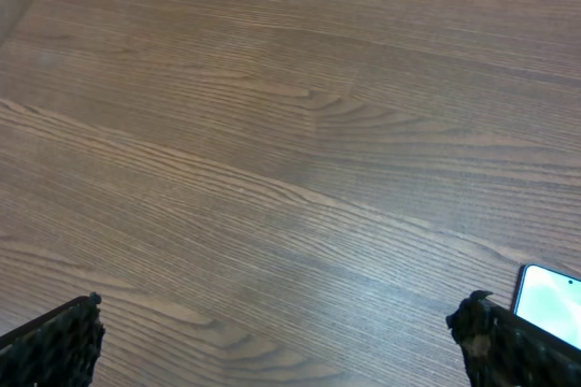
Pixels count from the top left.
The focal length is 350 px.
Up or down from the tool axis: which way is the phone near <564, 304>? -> Down
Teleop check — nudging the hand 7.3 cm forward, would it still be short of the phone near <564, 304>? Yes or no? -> Yes
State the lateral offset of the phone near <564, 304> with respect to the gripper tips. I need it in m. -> Right 0.269 m
